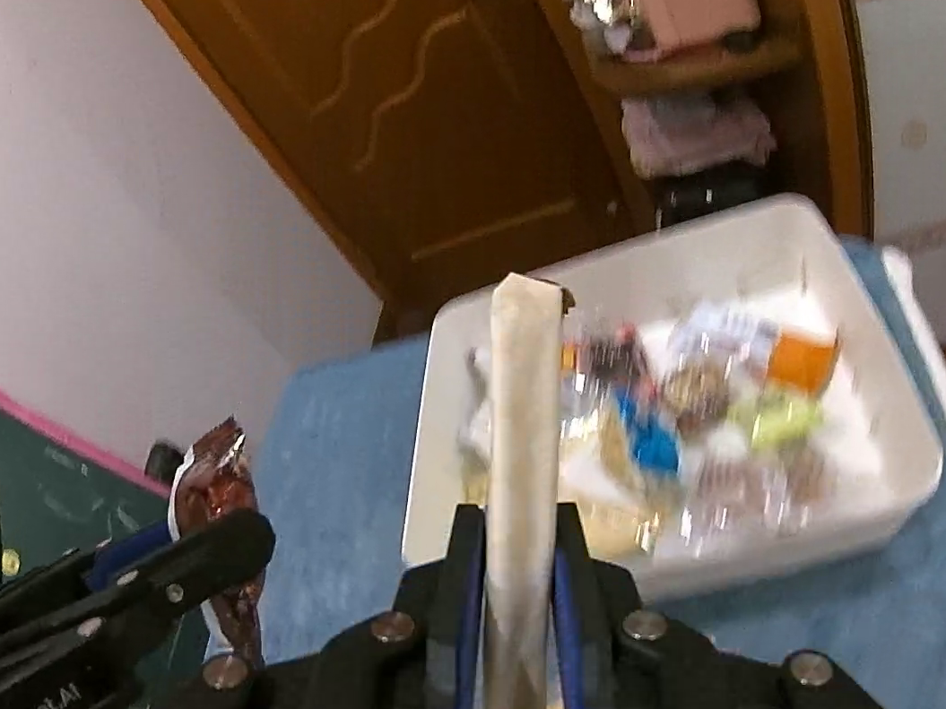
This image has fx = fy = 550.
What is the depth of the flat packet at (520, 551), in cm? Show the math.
Actual size ≈ 1.2 cm
Opposite edges: (486, 550), (553, 553)
Size in pixels = √((553 − 486)² + (553 − 550)²) = 67 px
Depth = focal length × actual size / size in pixels = 550 × 1.2 / 67 = 9.9 cm
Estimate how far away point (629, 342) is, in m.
0.426
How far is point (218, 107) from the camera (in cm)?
116.4
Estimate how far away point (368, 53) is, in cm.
111.0
